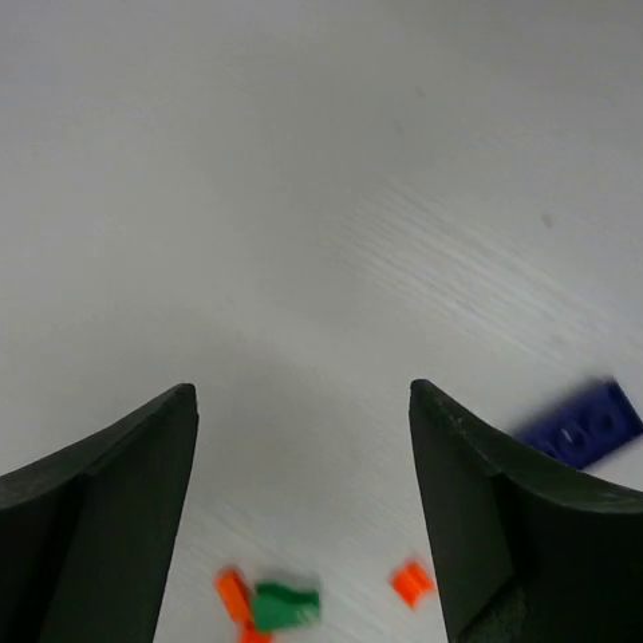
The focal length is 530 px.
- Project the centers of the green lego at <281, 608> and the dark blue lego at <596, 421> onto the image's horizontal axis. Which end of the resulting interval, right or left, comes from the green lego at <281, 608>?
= left
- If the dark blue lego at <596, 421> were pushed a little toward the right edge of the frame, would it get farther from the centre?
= yes
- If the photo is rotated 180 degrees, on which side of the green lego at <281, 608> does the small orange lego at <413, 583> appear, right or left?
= left
